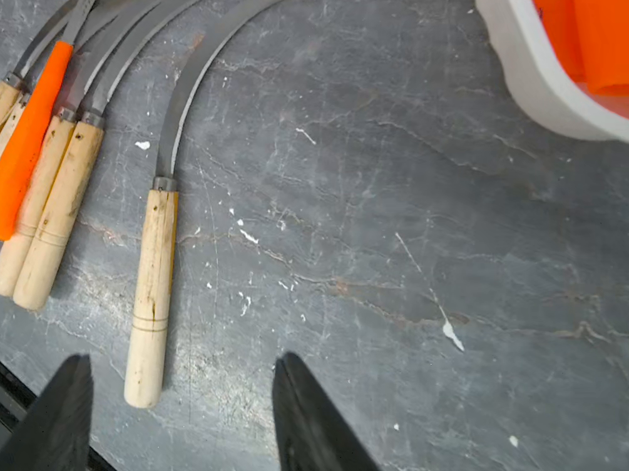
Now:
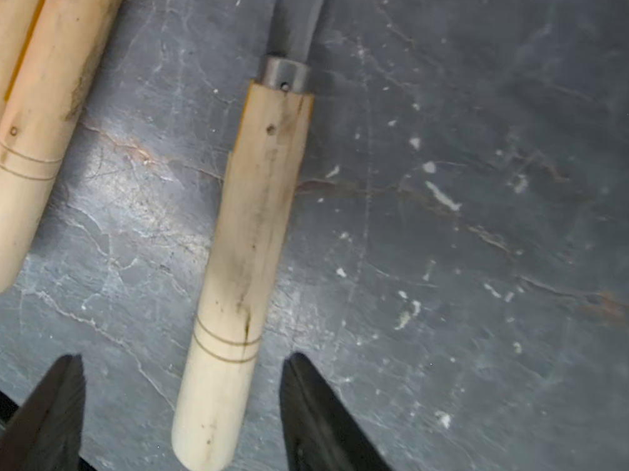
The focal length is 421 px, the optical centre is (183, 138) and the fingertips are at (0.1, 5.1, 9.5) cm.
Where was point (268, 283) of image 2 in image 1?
[163, 286]
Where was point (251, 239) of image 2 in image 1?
[151, 261]
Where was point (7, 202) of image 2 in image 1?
[41, 257]
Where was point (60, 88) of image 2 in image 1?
[66, 200]
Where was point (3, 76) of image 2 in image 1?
[42, 199]
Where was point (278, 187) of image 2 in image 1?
[161, 234]
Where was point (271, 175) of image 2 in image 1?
[157, 229]
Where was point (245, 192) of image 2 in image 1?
[147, 239]
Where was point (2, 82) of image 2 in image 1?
[41, 202]
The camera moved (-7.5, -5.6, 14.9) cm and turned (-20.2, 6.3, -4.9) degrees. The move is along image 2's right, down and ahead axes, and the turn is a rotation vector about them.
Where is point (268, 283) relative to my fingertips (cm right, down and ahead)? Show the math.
Match in image 1: (163, 286)
Lens distortion: small
Corrected for the turn = (163, 286) rotated by (20.2, -6.3, 4.9) degrees = (112, 129)
Parallax in x = 112 - 268 = -156 px
Pixels from centre = 112 - 183 = -71 px
Depth = (focal length × move right - pixels from centre × move ahead) / parallax = (421 × (-7.5) - (-71) × 14.9) / (-156) = (-3157.5 - (-1057.9)) / (-156) = -2099.6 / (-156) = 13.5 cm
Right of the camera ≈ 2.7 cm
Down from the camera ≈ 4.3 cm
From the fingertips = (right, down, depth) - fingertips = (2.7, 4.3, 13.5) - (0.1, 5.1, 9.5) = (2.6, -0.8, 4.0) cm
Between the fingers? no
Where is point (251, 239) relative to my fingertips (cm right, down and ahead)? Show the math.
Match in image 1: (151, 261)
Lens distortion: small
Corrected for the turn = (151, 261) rotated by (20.2, -6.3, 4.9) degrees = (102, 105)
Parallax in x = 102 - 251 = -149 px
Pixels from centre = 102 - 183 = -81 px
Depth = (focal length × move right - pixels from centre × move ahead) / parallax = (421 × (-7.5) - (-81) × 14.9) / (-149) = (-3157.5 - (-1206.9)) / (-149) = -1950.6 / (-149) = 13.1 cm
Right of the camera ≈ 2.1 cm
Down from the camera ≈ 2.9 cm
From the fingertips = (right, down, depth) - fingertips = (2.1, 2.9, 13.1) - (0.1, 5.1, 9.5) = (2.0, -2.2, 3.6) cm
Between the fingers? no
